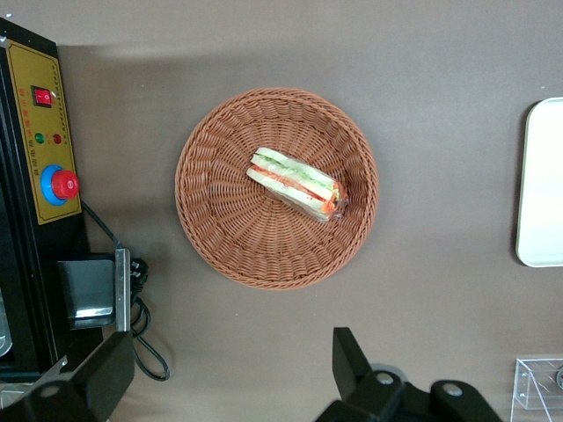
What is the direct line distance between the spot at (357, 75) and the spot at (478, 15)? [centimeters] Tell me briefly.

Roughly 19.0 cm in a straight line.

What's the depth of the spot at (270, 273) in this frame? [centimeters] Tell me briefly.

Roughly 53.6 cm.

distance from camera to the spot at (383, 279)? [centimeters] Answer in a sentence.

The spot at (383, 279) sits about 57.3 cm away.

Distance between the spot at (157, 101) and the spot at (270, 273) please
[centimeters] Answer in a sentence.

They're about 31.9 cm apart.

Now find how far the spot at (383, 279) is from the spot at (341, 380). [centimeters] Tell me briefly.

Looks like 46.8 cm.

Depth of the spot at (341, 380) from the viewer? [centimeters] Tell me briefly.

Estimated at 13.0 cm.

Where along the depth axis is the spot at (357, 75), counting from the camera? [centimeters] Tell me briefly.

51.1 cm.

